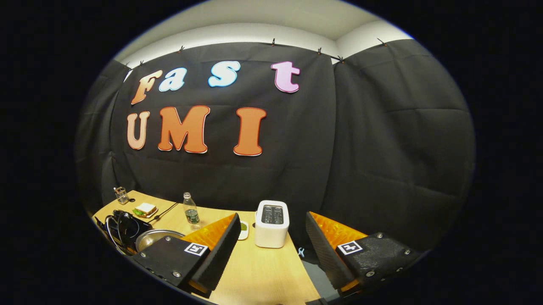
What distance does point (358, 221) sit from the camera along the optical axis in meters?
0.492

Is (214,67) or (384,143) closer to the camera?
(384,143)

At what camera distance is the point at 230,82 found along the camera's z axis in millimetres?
600

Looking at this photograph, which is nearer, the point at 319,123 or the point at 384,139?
the point at 384,139

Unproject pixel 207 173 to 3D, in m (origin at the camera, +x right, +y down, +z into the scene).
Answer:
(-0.336, 0.105, 0.649)

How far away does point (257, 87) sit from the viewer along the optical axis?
2.040 feet

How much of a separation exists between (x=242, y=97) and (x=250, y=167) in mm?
408

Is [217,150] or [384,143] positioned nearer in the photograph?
[384,143]

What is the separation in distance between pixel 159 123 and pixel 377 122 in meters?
1.137

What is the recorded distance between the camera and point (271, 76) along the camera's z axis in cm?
62.5

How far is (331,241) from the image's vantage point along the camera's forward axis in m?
0.077

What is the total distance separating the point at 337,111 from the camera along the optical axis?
2.354 ft

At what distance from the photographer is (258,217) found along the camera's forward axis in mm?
405

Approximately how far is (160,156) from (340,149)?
1.028 metres

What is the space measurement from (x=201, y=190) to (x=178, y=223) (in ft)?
0.861

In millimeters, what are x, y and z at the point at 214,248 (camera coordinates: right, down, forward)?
(-42, 76, 69)

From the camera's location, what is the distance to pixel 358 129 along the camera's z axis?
22.69 inches

